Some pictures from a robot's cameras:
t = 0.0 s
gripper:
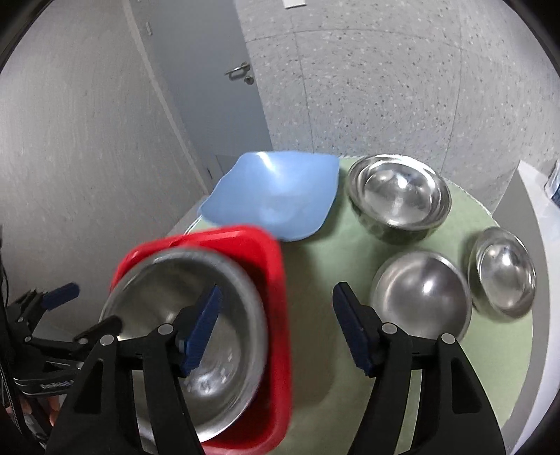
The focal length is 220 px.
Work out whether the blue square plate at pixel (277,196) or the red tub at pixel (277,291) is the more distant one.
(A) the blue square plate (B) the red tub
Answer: (A)
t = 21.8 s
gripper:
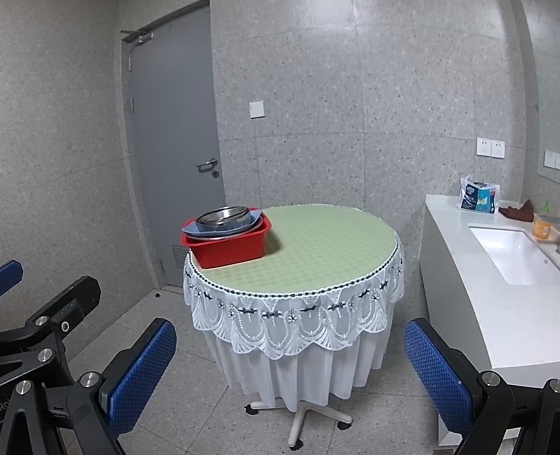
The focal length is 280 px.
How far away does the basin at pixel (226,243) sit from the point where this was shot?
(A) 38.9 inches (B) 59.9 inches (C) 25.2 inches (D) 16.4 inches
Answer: (C)
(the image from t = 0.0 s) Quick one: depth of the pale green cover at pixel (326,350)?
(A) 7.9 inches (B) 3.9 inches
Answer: (A)
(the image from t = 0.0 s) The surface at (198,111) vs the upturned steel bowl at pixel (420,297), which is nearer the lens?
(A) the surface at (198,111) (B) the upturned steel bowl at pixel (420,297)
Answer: (B)
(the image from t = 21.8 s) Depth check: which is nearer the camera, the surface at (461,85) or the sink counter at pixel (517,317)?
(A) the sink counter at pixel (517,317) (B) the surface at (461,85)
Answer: (A)
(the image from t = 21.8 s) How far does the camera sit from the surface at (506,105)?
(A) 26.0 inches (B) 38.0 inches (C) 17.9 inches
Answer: (B)
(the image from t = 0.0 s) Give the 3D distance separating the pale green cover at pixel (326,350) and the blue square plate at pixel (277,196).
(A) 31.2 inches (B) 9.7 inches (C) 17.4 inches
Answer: (B)
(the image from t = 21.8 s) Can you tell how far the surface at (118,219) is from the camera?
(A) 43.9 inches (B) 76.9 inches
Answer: (B)
